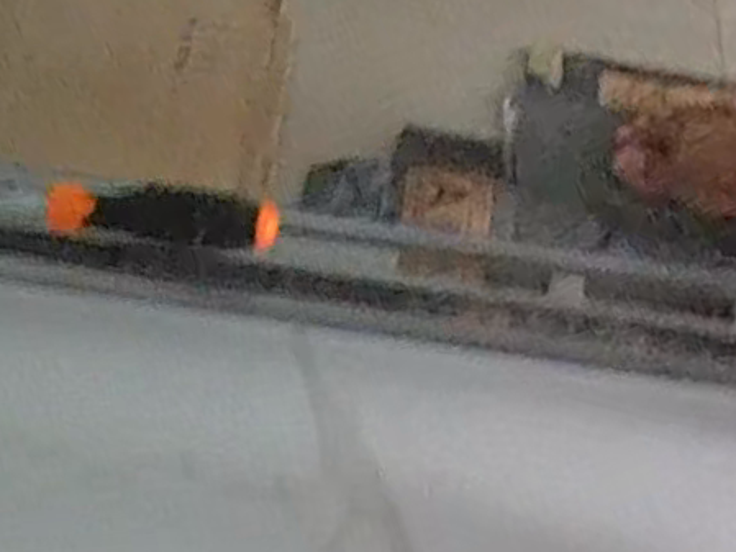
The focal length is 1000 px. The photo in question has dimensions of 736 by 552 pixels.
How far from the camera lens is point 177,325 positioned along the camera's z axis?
0.518m

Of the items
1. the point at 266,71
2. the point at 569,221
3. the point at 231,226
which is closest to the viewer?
the point at 231,226

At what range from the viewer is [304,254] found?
0.567 m

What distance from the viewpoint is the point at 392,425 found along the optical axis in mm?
530

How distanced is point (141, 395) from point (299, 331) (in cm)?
9.0

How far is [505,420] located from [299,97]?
352 millimetres

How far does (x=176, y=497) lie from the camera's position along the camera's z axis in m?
0.519

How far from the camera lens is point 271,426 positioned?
1.726ft

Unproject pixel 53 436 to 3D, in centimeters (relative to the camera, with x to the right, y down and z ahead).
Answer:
(-16.6, 8.5, 51.3)

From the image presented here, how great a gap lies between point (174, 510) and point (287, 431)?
7.3cm

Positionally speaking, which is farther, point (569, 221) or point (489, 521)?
point (569, 221)

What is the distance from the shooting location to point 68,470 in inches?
20.21

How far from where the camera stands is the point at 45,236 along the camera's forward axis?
1.646 ft

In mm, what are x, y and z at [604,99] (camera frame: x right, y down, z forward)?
(167, -127, 739)

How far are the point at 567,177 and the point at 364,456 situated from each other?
0.263m

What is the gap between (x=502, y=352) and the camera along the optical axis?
53.7 cm

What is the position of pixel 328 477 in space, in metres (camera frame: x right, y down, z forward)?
(-0.021, 0.106, 0.528)

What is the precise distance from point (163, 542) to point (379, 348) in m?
0.153

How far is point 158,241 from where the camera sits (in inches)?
19.66

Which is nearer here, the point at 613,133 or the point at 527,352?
the point at 527,352

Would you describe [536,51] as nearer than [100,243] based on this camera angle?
No

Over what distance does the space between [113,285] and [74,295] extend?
0.022 m

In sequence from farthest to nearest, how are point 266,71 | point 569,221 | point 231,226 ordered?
point 266,71, point 569,221, point 231,226
